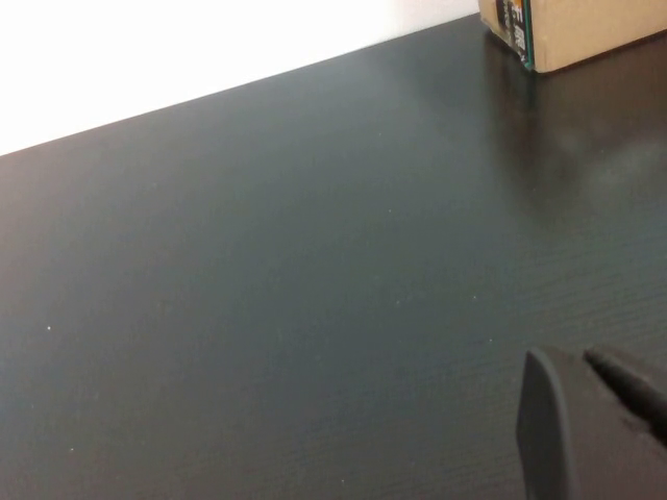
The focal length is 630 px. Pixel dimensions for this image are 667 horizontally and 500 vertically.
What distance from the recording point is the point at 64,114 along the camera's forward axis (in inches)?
23.24

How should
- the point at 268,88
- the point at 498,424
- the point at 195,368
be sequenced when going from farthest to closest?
the point at 268,88 → the point at 195,368 → the point at 498,424

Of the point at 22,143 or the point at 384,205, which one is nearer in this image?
the point at 384,205

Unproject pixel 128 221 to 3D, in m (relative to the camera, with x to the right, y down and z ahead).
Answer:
(-0.149, -0.028, 0.469)

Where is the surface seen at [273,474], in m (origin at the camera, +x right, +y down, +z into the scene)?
(-0.025, 0.095, 0.279)

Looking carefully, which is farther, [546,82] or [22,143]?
[22,143]

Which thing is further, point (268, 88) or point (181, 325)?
point (268, 88)

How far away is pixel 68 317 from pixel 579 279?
30.5 cm

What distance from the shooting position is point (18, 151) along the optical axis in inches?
24.41

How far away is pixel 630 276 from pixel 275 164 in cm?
25.8

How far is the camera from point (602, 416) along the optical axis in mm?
83

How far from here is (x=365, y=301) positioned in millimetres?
336

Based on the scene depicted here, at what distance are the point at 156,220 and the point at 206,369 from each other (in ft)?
0.529

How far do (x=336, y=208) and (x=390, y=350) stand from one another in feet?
0.408

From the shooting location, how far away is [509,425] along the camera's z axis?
264 mm

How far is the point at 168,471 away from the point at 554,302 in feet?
0.650

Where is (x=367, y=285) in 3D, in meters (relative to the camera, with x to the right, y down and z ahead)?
(0.021, 0.015, 0.344)

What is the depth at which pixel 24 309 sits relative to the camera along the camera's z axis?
1.398 ft

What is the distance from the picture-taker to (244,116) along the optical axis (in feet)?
1.759

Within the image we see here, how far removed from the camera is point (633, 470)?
0.222ft

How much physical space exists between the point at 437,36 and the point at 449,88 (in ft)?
0.285

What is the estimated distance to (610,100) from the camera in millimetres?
394

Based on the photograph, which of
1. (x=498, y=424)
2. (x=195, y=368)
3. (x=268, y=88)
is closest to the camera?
(x=498, y=424)
